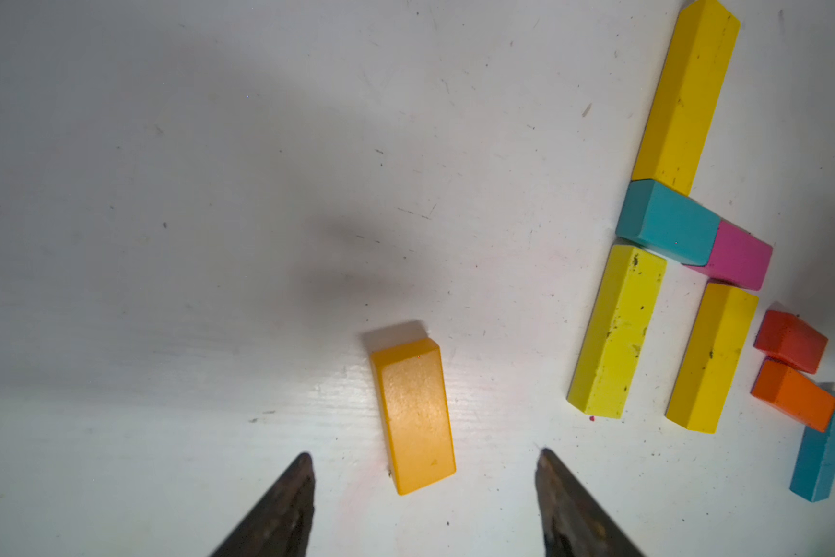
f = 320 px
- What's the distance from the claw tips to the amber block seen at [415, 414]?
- 0.046 m
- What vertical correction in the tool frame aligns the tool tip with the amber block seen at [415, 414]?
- down 0.024 m
